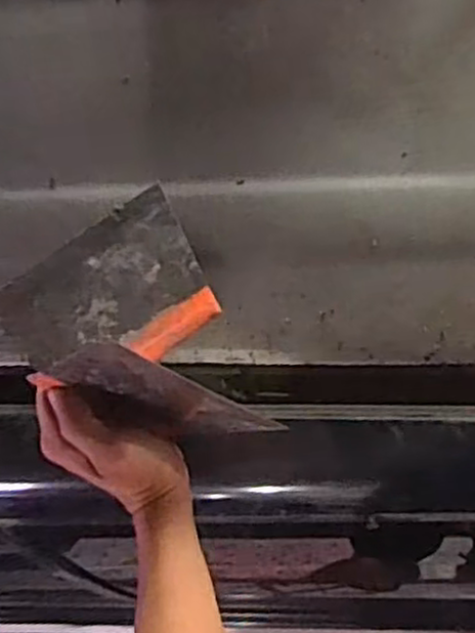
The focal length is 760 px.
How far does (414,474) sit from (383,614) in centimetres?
89.1

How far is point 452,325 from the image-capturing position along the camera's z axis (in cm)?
51.9

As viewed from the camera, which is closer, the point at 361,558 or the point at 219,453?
the point at 219,453

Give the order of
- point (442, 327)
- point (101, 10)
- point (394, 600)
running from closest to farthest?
point (442, 327)
point (101, 10)
point (394, 600)

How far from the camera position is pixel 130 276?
0.51 m

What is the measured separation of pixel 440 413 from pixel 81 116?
0.34 metres

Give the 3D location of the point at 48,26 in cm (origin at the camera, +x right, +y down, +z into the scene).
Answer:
(-13.9, -21.4, 58.1)

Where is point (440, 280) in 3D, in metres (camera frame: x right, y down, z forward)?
(0.142, -0.025, 0.520)

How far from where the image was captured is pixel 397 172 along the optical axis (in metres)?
0.53

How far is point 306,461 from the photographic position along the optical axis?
553 mm

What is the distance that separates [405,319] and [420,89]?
0.531 feet

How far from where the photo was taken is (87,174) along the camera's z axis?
1.856 feet

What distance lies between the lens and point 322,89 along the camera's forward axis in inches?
21.37

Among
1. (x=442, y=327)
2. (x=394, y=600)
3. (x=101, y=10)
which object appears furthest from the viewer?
(x=394, y=600)

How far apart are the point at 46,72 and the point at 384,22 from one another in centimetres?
24.9

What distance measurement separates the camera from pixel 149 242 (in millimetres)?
518

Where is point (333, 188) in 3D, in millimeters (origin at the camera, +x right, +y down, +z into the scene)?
(67, -89, 532)

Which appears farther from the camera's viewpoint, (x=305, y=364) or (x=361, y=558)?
(x=361, y=558)

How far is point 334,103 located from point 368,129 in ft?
0.10

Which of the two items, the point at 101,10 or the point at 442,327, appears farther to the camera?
the point at 101,10

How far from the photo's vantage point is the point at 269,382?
545 mm

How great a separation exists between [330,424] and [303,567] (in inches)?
35.66

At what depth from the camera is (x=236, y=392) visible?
554 mm
